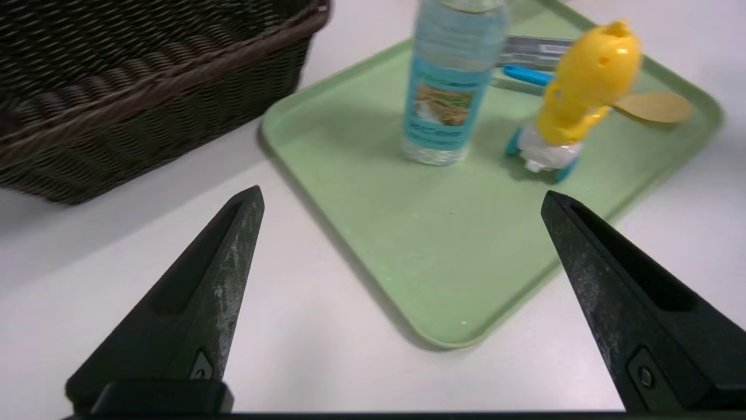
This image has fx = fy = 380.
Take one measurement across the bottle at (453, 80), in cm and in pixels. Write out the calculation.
Physical size ≈ 5.5 cm
Opposite edges: (410, 75), (489, 84)
Size in pixels = √((489 - 410)² + (84 - 75)²) = 80 px
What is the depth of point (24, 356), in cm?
25.0
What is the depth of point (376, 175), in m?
0.325
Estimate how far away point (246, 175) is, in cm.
32.5
